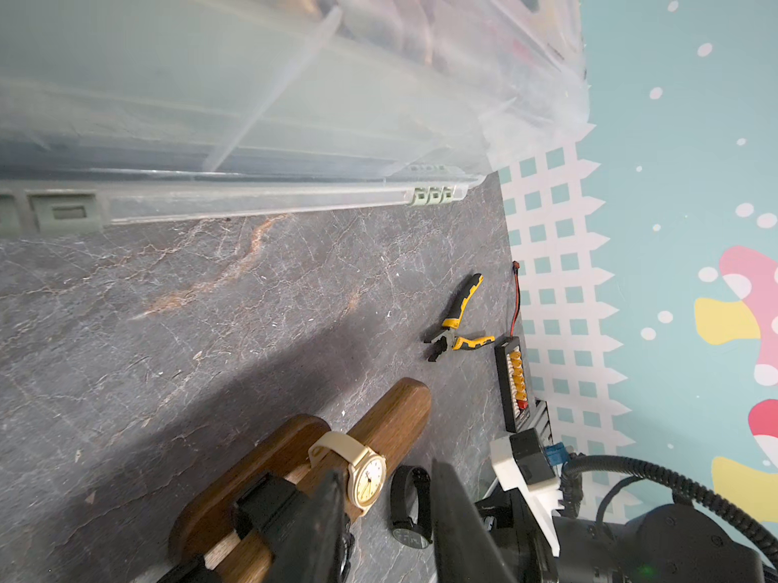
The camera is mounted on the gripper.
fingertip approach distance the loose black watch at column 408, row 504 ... 6in
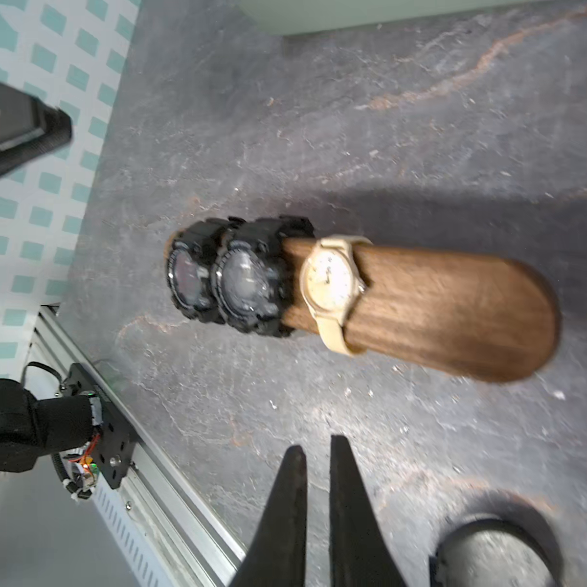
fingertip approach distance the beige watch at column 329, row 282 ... 4in
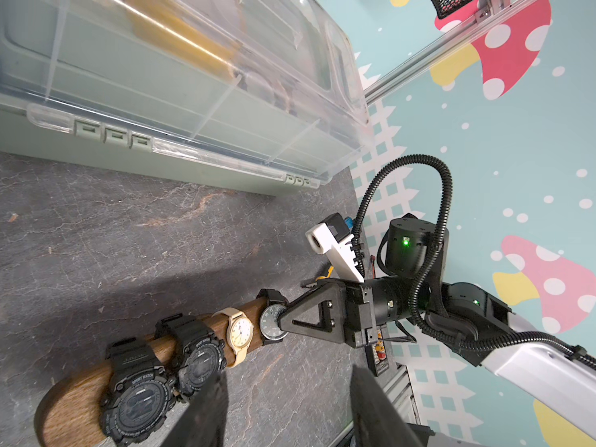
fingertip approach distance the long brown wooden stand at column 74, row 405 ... 2in
